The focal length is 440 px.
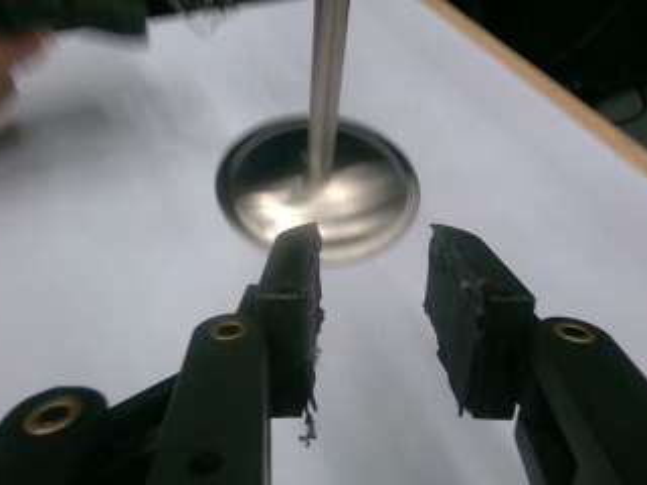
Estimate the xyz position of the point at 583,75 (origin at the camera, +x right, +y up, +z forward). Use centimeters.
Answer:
(84.5, 54.2, 140.4)

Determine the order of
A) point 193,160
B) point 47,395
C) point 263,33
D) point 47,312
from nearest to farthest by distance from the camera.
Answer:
point 47,395, point 47,312, point 193,160, point 263,33

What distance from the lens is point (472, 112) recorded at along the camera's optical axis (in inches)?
15.26

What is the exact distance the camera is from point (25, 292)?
0.254 m

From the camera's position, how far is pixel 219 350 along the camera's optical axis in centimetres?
6.8

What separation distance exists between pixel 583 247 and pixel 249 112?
0.275 metres

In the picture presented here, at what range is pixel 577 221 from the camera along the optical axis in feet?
1.042

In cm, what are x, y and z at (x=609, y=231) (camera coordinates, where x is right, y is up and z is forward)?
(20.8, 0.8, 31.3)

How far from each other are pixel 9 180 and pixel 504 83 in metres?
0.421

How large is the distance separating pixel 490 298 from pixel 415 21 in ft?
1.577

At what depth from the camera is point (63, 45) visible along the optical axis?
40.3 cm

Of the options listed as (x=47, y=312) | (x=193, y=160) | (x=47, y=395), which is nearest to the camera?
(x=47, y=395)

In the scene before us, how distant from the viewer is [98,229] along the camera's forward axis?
0.933 feet

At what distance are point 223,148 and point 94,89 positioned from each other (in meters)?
0.133

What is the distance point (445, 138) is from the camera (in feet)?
1.193

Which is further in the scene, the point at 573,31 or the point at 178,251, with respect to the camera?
the point at 573,31

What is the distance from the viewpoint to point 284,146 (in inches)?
12.89

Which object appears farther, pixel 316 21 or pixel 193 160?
pixel 193 160

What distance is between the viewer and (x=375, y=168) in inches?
12.79

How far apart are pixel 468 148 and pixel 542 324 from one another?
0.309m

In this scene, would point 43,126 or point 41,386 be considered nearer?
point 41,386

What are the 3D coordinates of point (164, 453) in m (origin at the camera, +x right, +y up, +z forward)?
(-0.018, -0.024, 0.050)

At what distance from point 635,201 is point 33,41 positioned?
42.1cm
